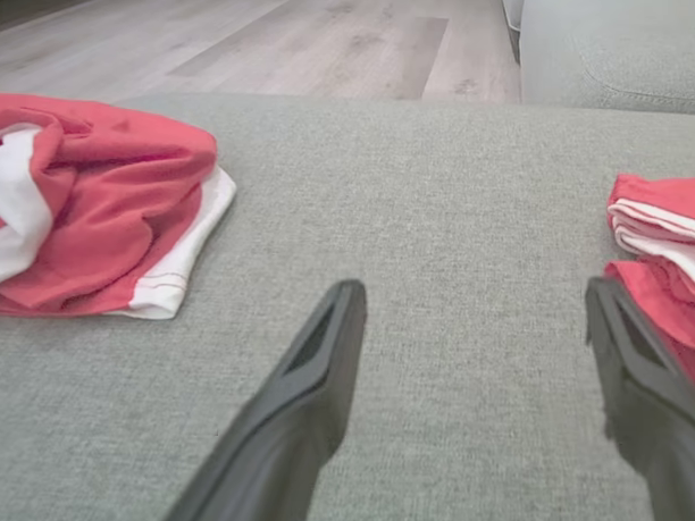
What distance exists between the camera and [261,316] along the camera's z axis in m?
0.217

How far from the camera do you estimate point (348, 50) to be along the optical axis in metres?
1.829

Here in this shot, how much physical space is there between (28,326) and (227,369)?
8.1cm

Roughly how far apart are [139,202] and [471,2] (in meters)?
2.556

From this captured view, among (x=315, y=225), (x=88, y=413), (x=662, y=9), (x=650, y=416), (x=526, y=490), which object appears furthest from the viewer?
(x=662, y=9)

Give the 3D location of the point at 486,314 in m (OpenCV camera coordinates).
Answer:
(0.051, 0.020, 0.202)

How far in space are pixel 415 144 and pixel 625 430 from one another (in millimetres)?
271

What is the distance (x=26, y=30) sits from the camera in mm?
2124

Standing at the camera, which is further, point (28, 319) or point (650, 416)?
point (28, 319)

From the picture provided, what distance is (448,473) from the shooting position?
15.8cm

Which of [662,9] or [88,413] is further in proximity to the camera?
[662,9]

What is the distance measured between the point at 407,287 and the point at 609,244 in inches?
3.62

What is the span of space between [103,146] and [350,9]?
231.5 centimetres

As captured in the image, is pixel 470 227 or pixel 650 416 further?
pixel 470 227

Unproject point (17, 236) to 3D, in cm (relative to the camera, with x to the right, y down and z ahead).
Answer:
(-11.5, -0.9, 22.5)

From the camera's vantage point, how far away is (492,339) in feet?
0.630

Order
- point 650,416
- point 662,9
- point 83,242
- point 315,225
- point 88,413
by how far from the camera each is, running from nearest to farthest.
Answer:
point 650,416, point 88,413, point 83,242, point 315,225, point 662,9

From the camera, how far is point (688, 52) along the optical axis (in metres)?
0.562

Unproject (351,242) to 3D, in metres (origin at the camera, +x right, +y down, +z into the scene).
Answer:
(0.003, -0.008, 0.249)

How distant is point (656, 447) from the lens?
7.1cm

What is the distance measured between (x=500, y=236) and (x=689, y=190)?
8.4 cm

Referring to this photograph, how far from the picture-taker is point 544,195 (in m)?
0.264

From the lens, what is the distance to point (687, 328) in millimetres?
164
